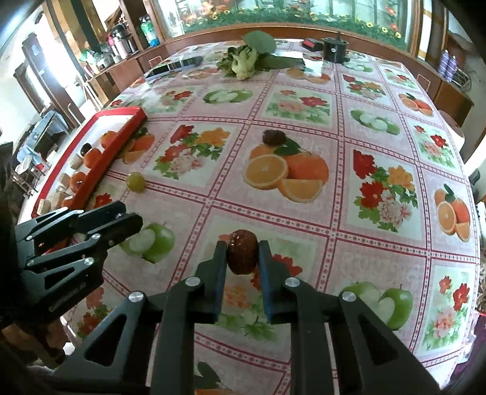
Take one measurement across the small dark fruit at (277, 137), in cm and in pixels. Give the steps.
True span ≈ 2.6 cm
Edge pixels: (262, 137), (286, 137)
Apparent span = 286 - 262 = 24 px
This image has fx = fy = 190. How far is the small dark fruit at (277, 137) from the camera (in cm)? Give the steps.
Depth = focal length * true span / apparent span = 190 * 2.6 / 24 = 20.6 cm
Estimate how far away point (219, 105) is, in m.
0.258
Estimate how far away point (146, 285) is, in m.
0.147
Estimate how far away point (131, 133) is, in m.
0.261
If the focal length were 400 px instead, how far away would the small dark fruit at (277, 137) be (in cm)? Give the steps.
Depth = focal length * true span / apparent span = 400 * 2.6 / 24 = 43.3 cm
